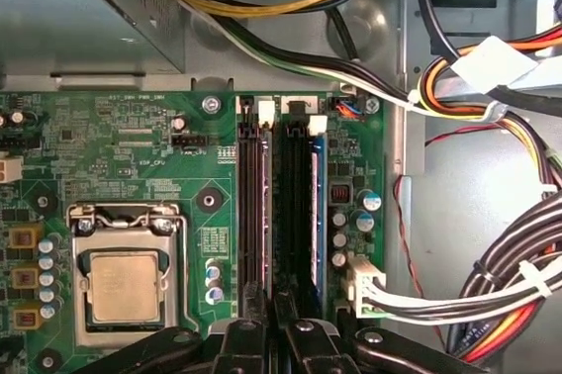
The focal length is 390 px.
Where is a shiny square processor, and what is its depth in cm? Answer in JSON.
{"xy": [123, 295], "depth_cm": 17.6}
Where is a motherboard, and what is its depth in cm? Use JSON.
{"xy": [103, 219], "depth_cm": 17.6}
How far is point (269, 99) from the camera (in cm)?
17.3
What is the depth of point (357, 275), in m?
0.16
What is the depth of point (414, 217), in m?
0.20
